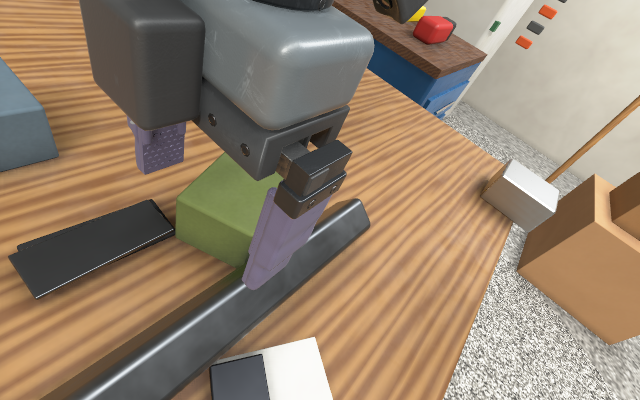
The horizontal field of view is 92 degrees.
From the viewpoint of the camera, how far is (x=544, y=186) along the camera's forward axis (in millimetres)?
650

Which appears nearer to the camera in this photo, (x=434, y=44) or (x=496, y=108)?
(x=434, y=44)

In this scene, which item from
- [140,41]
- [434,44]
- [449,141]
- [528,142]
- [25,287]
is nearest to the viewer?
[140,41]

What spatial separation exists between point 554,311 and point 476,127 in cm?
209.5

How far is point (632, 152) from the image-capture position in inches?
117.44

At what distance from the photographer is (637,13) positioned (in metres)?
2.615

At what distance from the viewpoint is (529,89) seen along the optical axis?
3274 millimetres

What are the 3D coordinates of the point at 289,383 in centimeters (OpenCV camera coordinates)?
(-3.0, 18.0, 30.3)

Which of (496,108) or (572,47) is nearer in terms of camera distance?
(572,47)

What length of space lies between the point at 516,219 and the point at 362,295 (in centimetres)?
43.2

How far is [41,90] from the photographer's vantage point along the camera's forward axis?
448 millimetres

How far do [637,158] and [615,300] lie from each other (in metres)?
2.212

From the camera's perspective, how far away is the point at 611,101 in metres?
2.929

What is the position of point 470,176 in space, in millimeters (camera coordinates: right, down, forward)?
(350, -55, 717)

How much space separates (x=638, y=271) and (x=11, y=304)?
88.70 inches

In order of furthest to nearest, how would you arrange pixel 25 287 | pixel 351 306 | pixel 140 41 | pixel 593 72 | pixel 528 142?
pixel 528 142 → pixel 593 72 → pixel 351 306 → pixel 25 287 → pixel 140 41

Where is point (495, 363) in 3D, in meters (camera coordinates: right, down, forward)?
(0.807, 0.752, 1.418)

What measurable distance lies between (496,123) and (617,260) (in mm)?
2417

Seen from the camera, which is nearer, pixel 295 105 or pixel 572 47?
pixel 295 105

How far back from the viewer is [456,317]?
0.431 meters

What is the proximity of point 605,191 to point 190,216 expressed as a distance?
2434mm

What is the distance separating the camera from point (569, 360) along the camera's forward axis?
158.2cm

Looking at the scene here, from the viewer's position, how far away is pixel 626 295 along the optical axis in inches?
63.06
